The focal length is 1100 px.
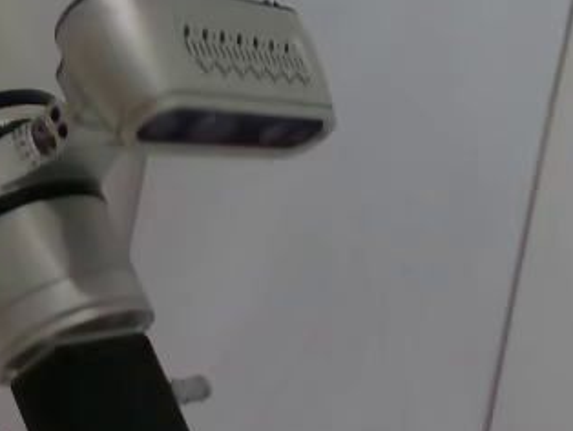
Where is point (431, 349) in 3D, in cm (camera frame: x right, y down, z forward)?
(7.6, 7.1, 58.3)

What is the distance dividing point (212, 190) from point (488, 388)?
0.291 m

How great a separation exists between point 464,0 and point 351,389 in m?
0.223

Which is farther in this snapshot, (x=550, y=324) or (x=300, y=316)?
(x=300, y=316)

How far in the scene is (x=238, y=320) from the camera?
0.725 m

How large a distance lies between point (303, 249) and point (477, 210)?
14.0 centimetres

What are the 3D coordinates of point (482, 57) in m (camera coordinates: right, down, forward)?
(0.102, -0.082, 0.592)

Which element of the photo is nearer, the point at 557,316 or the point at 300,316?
the point at 557,316

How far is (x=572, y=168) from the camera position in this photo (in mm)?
534

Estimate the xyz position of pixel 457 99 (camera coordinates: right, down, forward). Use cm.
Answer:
(9.1, -6.2, 60.2)

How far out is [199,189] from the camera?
0.787m

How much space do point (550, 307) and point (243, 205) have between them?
0.267 meters

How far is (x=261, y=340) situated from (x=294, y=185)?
10.1cm

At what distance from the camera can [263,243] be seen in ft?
2.347

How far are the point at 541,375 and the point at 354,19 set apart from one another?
0.262 metres

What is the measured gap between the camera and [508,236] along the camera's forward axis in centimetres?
55.6

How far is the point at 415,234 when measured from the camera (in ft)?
1.994

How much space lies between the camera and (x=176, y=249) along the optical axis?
79.8cm

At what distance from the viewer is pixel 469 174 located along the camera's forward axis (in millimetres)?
585

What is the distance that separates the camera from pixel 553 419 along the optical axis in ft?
1.689
